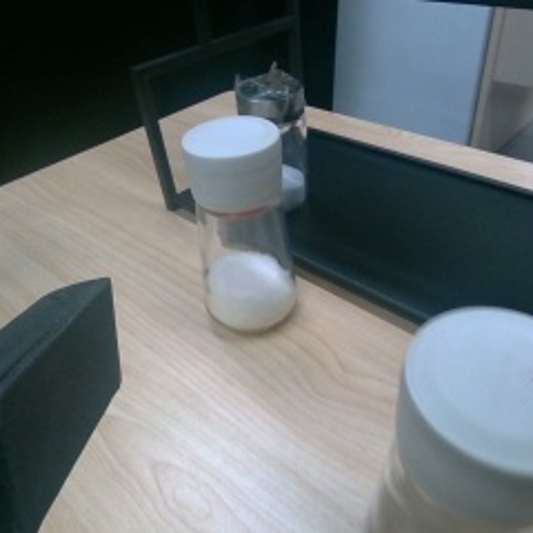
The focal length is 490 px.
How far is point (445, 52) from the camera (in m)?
1.654
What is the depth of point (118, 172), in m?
0.606
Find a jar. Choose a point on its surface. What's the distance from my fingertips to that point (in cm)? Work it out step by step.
Where the fingertips would meet: at (321, 295), depth ≈ 11.2 cm
Jar: at (234, 143), depth ≈ 30.7 cm
Forward = object depth − fingertip depth = 30.7 − 11.2 = 19.5 cm
Right of the fingertips ≈ -4.0 cm
Down from the fingertips ≈ -8.5 cm
Straight-line distance = √(forward² + right² + down²) = √(19.5² + (-4.0)² + (-8.5)²) = 21.6 cm
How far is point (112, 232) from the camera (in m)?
0.490
